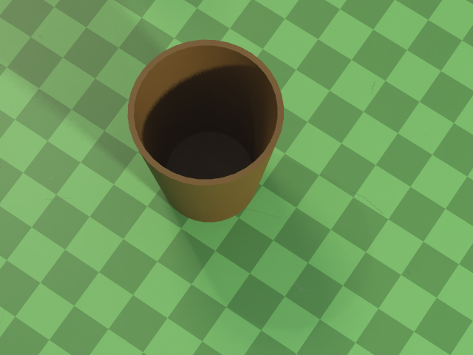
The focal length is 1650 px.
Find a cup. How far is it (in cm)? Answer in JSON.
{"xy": [206, 126], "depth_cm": 87.0}
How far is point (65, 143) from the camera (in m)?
0.879
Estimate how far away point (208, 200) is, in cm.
80.8
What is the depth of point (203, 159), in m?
0.871
